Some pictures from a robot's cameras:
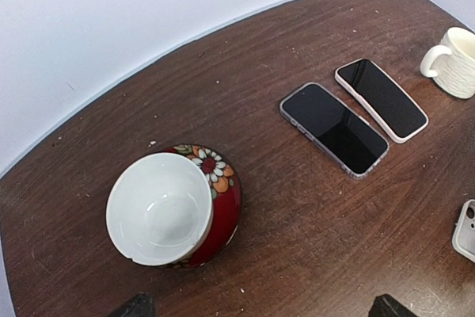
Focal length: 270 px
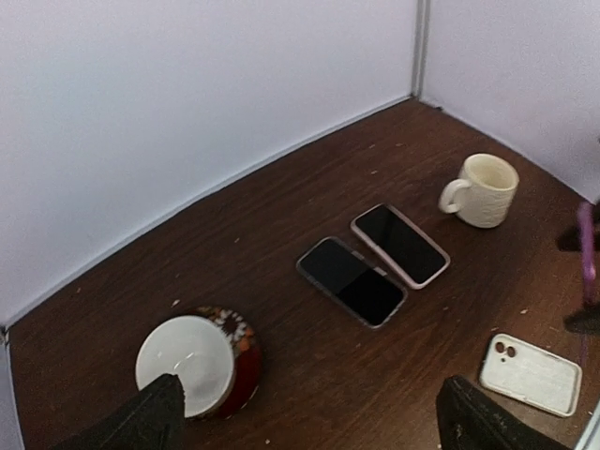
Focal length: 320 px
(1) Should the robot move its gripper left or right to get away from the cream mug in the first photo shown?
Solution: Left.
